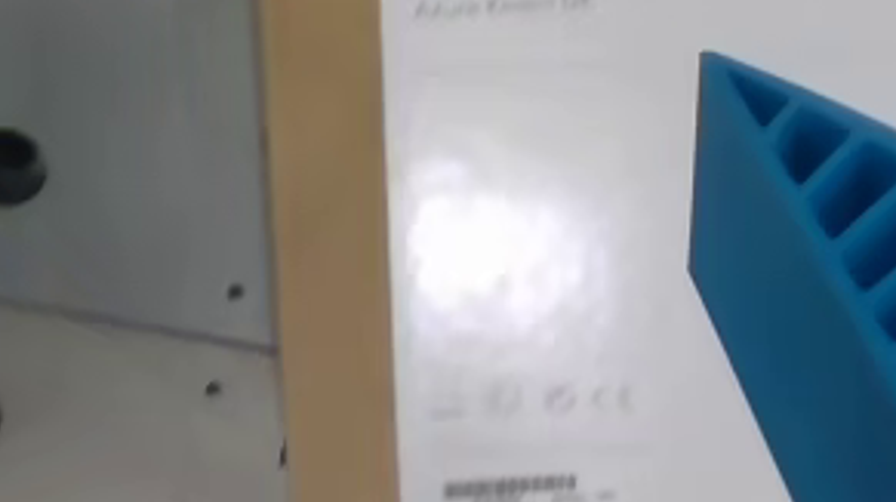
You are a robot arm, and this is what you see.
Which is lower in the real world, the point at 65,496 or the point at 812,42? the point at 65,496
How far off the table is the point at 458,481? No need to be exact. roughly 62 mm
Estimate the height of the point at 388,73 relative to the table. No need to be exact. roughly 61 mm
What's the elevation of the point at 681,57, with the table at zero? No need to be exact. roughly 61 mm
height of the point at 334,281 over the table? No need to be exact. roughly 62 mm
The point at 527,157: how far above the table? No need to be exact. roughly 62 mm
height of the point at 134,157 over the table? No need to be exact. roughly 0 mm
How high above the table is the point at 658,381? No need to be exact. roughly 62 mm
